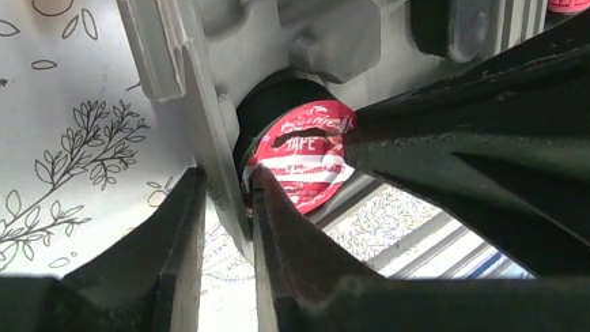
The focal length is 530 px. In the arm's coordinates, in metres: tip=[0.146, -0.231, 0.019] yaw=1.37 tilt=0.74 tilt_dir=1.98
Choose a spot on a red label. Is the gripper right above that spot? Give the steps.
Red label: pixel (299, 148)
Going straight down, the gripper lands at: (227, 177)
Offset right in the image: about 0.019 m
Offset up in the image: about 0.007 m
Image right, in the arm's axes = (cos(yaw), sin(yaw)) = (cos(1.37), sin(1.37)) = (0.199, 0.980)
Image up, in the arm's axes = (-sin(yaw), cos(yaw)) = (-0.980, 0.199)
Move = offset right * image right + offset up * image up = 0.019 * (0.199, 0.980) + 0.007 * (-0.980, 0.199) = (-0.003, 0.020) m
Goal = tip + move = (0.146, -0.231) + (-0.003, 0.020) = (0.143, -0.211) m
Distance to move = sqrt((-0.003)^2 + 0.020^2) = 0.02022 m
Lined up (within 0.02 m)? 0.02022 >= 0.02, so no
